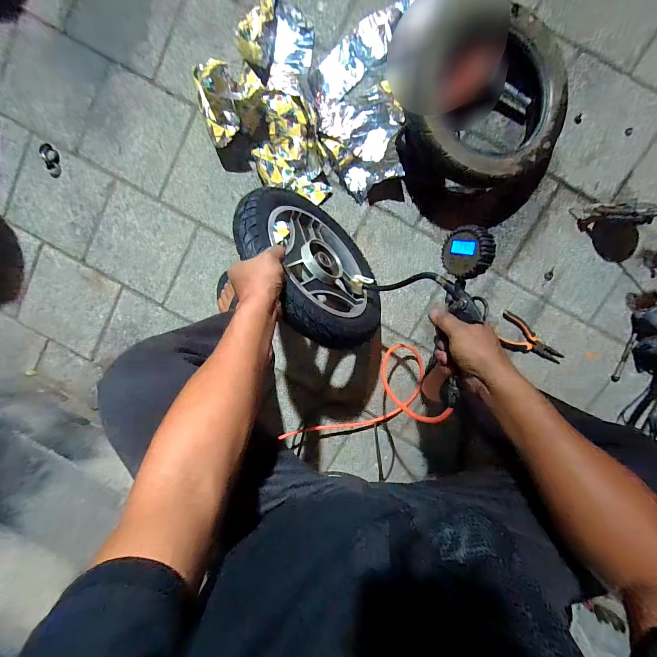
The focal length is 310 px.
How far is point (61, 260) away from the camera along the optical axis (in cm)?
85.0

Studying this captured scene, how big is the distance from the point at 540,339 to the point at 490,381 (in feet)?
1.719

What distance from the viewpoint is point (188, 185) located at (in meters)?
0.798

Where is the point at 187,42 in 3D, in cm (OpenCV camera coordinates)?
(-34.3, -69.5, 74.6)

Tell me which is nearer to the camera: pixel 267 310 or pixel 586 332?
pixel 267 310

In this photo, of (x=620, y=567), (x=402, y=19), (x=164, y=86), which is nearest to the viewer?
(x=620, y=567)

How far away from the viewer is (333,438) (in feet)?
2.823

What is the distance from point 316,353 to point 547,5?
95.4 centimetres

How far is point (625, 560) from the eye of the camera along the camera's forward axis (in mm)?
284

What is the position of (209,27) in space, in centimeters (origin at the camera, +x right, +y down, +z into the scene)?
(-28.4, -71.9, 73.4)

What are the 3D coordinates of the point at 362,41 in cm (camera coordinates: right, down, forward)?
(7.8, -66.2, 70.9)

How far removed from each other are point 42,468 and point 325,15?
4.146 ft

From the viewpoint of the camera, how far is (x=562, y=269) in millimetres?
752

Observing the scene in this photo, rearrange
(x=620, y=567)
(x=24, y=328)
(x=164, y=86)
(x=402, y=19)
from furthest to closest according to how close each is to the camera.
(x=24, y=328) > (x=164, y=86) > (x=402, y=19) > (x=620, y=567)

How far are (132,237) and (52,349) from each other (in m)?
0.400

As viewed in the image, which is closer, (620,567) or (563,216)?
(620,567)

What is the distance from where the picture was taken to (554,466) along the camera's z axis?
34.5cm

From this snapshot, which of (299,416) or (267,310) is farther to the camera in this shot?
(299,416)

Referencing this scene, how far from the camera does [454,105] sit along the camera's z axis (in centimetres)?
65.8

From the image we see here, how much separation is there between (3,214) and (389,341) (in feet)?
3.639

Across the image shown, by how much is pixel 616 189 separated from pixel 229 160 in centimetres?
92.6

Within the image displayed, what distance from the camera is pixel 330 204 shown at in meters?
0.772

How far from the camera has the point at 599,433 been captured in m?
0.934
